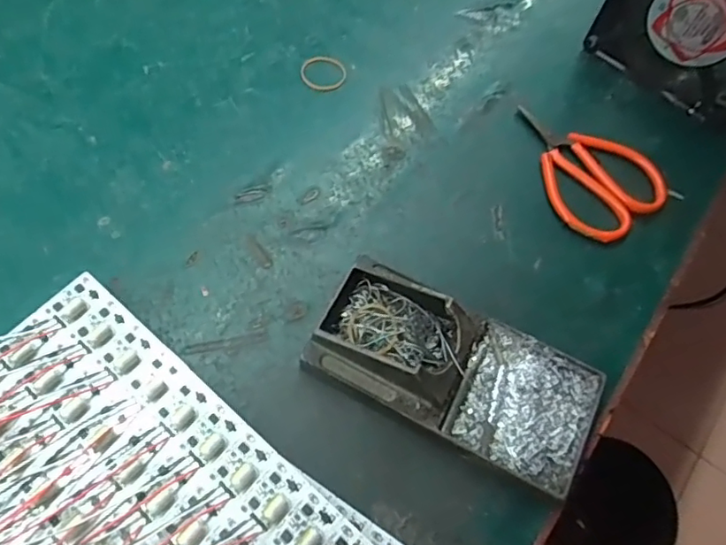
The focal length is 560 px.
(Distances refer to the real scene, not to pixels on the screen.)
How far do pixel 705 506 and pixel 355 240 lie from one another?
111.5 cm

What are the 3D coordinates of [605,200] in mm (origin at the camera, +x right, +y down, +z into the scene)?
(166, -49, 393)

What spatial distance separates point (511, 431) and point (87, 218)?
0.967ft

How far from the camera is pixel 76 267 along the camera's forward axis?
344mm

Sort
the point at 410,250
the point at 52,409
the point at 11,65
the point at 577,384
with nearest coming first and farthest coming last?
the point at 52,409, the point at 577,384, the point at 410,250, the point at 11,65

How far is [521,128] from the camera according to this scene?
417mm

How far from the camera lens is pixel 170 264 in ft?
1.150

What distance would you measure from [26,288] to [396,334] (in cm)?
23.0

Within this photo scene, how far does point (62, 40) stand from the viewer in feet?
1.398

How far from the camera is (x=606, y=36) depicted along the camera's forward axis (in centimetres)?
45.1

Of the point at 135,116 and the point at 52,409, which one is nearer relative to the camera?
the point at 52,409

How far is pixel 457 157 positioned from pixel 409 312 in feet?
0.436

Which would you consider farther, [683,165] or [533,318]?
[683,165]

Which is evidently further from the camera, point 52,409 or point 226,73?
point 226,73

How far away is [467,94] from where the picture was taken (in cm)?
42.8

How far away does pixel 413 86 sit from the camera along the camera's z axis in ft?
1.404

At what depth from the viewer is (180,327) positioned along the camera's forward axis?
334 millimetres

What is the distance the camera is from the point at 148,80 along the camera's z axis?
1.357ft

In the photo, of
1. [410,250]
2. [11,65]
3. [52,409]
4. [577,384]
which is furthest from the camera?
[11,65]

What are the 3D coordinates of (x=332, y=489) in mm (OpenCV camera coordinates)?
(-17, 118, 303)

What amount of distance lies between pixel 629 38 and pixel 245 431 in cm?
40.3

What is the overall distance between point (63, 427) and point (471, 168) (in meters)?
0.302

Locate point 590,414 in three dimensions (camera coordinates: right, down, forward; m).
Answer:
(0.126, 0.079, 0.318)
